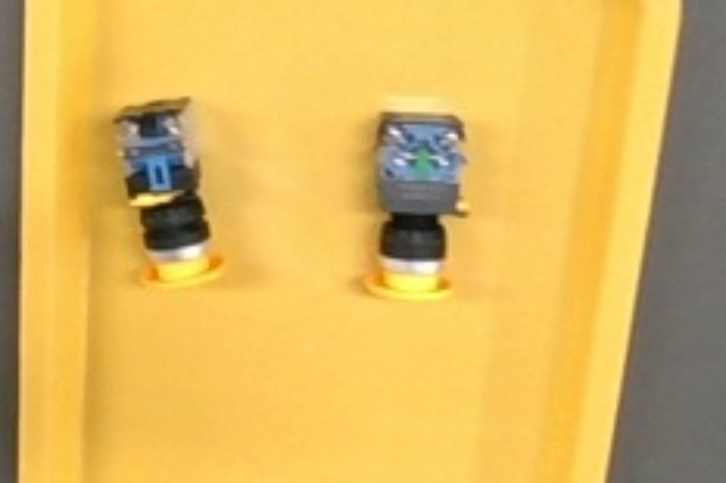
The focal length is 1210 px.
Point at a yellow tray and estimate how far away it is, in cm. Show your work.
Position in the image: (275, 447)
Edge pixels: (22, 245), (634, 293)
Apparent size = sqrt((634 - 22)^2 + (293 - 245)^2) = 614 px
Real size ≈ 26.2 cm
Distance = focal length * real size / apparent size = 1210 * 26.2 / 614 = 51.6 cm
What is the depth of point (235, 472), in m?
0.58
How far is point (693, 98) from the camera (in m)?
0.51
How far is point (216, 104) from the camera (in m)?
0.53
